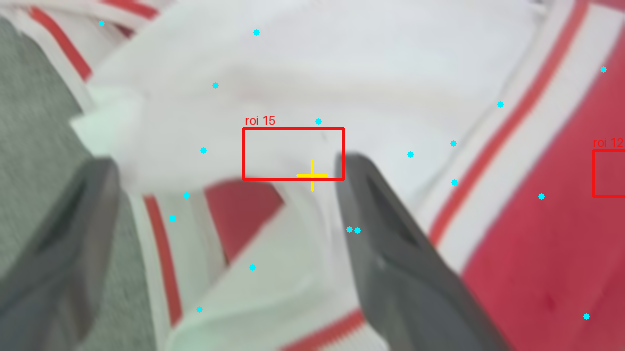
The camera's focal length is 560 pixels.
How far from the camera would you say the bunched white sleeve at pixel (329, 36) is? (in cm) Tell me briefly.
The depth is 15.8 cm.

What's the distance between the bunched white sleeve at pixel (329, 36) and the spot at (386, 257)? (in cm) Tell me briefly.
Just about 8.9 cm.

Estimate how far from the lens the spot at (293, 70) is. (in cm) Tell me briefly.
About 15.6 cm.

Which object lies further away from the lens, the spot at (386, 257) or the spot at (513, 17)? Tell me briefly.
The spot at (513, 17).

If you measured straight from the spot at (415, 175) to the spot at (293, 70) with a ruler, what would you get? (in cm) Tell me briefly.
Roughly 4.4 cm in a straight line.

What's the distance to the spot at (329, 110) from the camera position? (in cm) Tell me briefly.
15.7 cm from the camera.

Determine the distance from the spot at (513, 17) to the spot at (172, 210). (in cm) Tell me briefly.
The distance is about 11.6 cm.

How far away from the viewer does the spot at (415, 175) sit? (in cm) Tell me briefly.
I'd estimate 16.2 cm.

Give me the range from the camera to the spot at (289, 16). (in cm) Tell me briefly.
Looks like 15.6 cm.

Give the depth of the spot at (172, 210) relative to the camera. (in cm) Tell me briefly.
Maybe 15.9 cm.

